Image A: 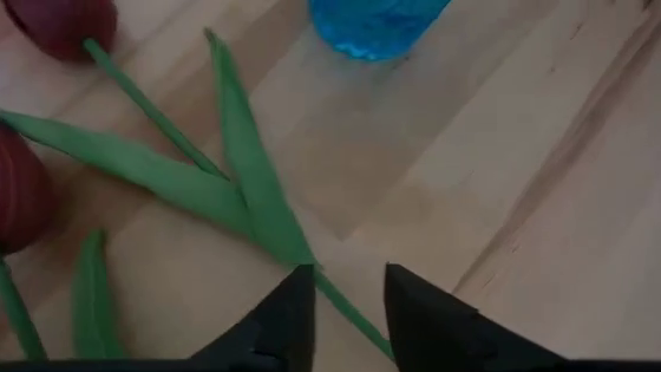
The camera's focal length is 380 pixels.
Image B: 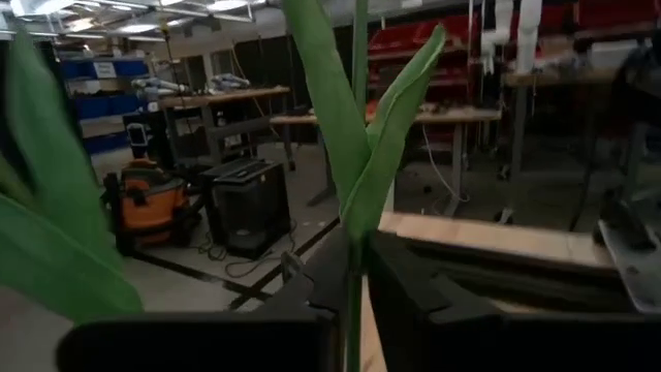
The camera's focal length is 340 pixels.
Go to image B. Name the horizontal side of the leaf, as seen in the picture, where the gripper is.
Right.
